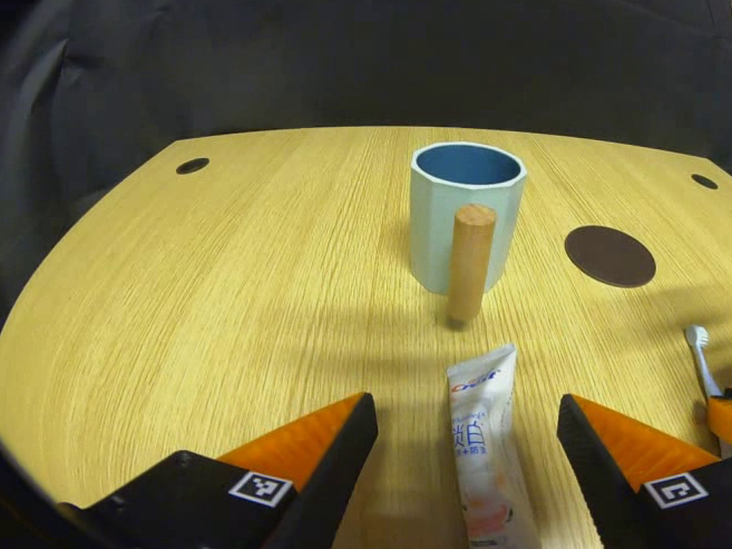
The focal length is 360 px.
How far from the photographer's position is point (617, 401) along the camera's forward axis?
0.17 meters

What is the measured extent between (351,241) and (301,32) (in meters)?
0.40

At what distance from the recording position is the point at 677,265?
0.800ft

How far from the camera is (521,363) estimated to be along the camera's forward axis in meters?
0.20

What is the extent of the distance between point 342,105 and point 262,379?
1.584ft

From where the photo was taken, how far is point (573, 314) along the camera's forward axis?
0.23m

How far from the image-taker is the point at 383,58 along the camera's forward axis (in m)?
0.44

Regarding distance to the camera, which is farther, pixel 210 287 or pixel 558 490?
pixel 210 287

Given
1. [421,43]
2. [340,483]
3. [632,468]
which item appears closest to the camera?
[632,468]

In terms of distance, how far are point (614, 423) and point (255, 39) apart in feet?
2.13

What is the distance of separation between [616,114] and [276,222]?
0.54 m

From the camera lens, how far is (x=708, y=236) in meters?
0.27

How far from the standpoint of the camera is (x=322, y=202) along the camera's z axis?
1.222 feet

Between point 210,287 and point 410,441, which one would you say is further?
point 210,287

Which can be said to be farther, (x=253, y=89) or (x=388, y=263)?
(x=253, y=89)

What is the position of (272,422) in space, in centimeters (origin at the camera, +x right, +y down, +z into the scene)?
(-6.1, 9.9, 19.3)

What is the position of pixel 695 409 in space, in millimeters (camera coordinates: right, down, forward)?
(205, 111, 142)

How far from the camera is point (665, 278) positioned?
0.767 feet

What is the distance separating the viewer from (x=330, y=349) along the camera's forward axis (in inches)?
9.12

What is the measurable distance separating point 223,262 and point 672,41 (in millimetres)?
669

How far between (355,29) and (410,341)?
487 mm

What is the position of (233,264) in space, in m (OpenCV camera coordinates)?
(-0.121, -0.008, 0.308)

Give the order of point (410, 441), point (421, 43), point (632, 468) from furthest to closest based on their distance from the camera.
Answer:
point (421, 43)
point (410, 441)
point (632, 468)
